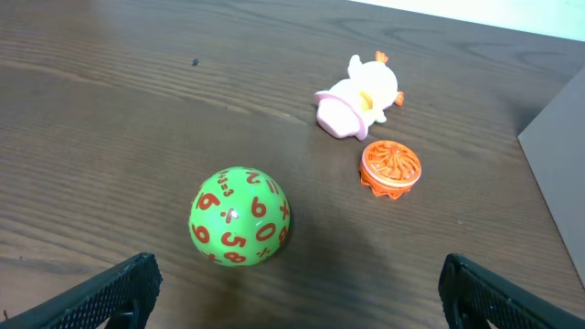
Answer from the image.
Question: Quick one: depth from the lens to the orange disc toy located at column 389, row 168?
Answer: 0.252 metres

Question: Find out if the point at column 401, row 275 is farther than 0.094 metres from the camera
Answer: yes

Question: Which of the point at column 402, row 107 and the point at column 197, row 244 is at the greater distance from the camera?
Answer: the point at column 402, row 107

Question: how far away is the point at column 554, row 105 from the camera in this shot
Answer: 0.292 metres

